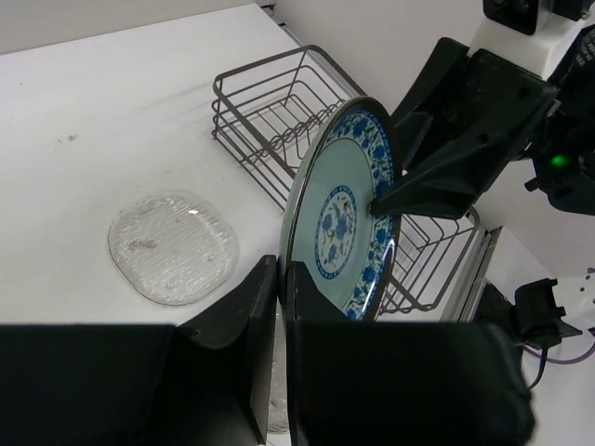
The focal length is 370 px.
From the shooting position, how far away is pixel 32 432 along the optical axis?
2.8cm

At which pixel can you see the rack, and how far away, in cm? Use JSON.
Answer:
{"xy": [271, 111], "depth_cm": 64.8}

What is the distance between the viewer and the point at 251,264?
1.601ft

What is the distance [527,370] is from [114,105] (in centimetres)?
79.4

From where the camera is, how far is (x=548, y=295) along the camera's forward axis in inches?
21.02

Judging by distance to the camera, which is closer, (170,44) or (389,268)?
(389,268)

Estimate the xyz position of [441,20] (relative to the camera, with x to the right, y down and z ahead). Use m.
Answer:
(0.269, -0.386, 0.678)

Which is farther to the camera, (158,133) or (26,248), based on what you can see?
(158,133)

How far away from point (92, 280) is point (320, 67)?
2.054 ft

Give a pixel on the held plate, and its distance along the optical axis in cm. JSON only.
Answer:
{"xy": [344, 214], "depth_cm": 21.4}

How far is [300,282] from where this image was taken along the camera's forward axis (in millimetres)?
114

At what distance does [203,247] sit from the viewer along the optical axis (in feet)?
1.53

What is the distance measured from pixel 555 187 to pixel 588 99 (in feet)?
0.26

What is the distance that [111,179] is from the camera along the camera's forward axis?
1.480 feet

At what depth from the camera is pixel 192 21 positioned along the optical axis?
26.05 inches

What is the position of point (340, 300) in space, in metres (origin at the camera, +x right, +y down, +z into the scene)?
(0.027, 0.046, 0.225)

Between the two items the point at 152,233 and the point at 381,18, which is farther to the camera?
the point at 381,18

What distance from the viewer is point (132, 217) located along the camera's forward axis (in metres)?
0.44

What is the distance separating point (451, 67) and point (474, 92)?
0.077 ft
